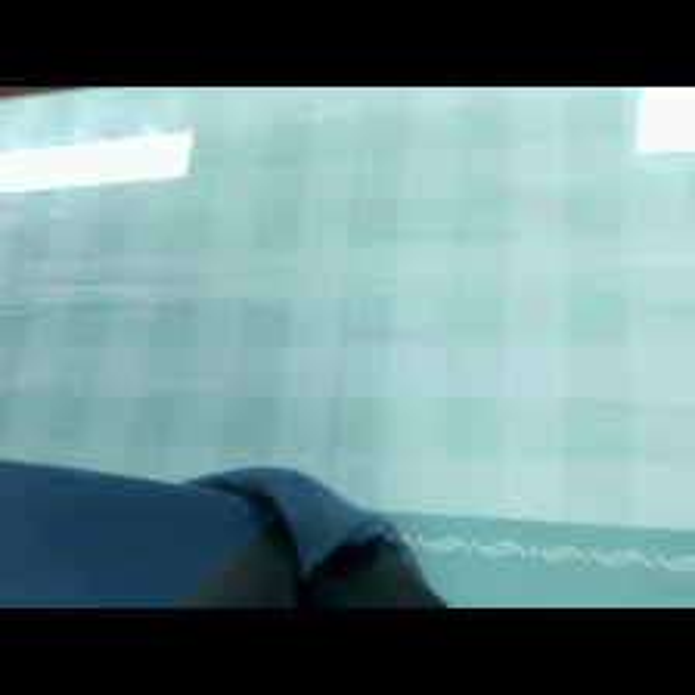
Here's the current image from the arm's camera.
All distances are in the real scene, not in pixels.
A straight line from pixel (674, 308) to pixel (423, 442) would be 7.8 inches long.
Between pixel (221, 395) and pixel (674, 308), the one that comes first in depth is pixel (674, 308).
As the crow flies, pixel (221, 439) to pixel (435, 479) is 6.7 inches.
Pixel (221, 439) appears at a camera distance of 22.2 inches.
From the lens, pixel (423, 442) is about 20.5 inches away.
